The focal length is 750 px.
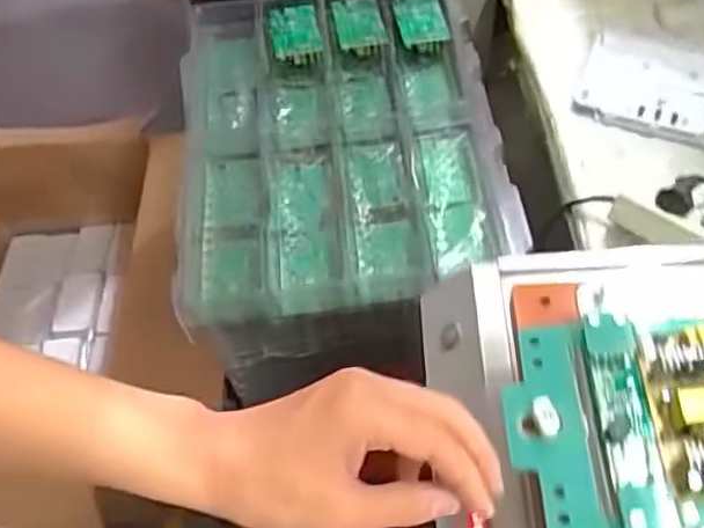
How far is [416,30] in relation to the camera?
0.973 metres

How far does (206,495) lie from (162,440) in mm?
33

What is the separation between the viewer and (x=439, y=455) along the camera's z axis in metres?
0.349

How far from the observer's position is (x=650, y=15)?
903 millimetres

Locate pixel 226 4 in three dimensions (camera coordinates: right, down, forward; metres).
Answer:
(-0.157, -0.327, 0.974)

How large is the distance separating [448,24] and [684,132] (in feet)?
1.046

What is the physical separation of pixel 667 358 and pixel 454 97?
1.729 ft

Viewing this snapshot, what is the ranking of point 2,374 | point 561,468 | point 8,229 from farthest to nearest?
point 8,229, point 561,468, point 2,374

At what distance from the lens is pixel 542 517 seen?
409 millimetres

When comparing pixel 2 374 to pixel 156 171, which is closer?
pixel 2 374

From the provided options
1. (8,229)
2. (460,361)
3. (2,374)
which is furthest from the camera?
(8,229)

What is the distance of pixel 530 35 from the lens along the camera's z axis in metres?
0.932

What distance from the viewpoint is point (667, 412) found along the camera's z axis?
0.408 m

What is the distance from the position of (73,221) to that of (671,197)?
3.953 ft

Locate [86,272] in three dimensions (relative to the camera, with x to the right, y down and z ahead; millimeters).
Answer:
(-536, 19, 1554)

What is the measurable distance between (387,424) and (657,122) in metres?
0.607

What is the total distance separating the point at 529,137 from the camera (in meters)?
1.213

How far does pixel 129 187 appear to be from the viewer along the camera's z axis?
147.6 centimetres

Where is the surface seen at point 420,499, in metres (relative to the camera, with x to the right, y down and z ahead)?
(0.033, 0.114, 0.357)

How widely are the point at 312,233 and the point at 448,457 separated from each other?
485 mm

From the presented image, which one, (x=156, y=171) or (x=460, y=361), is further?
(x=156, y=171)

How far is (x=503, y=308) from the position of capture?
0.552 meters

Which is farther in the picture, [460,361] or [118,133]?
[118,133]
